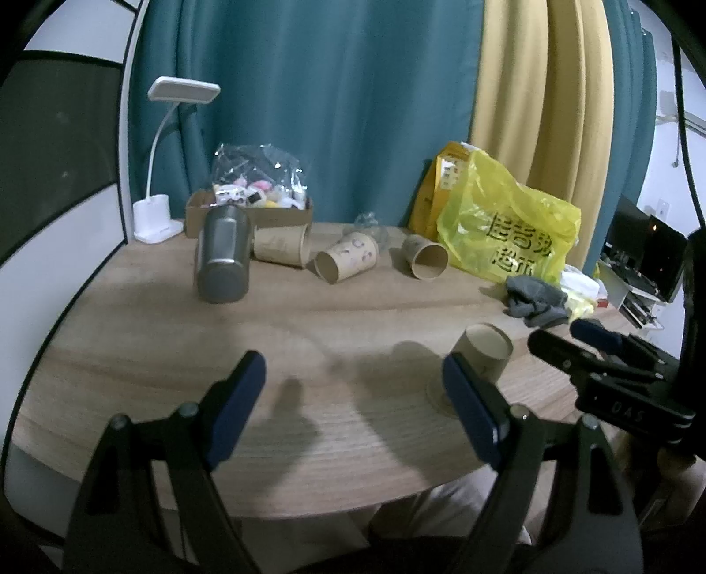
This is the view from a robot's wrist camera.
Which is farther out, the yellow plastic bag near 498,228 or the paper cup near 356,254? yellow plastic bag
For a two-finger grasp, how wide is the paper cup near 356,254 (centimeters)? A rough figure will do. 6
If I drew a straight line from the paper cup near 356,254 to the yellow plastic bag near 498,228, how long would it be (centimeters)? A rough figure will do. 33
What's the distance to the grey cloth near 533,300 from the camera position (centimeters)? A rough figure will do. 41
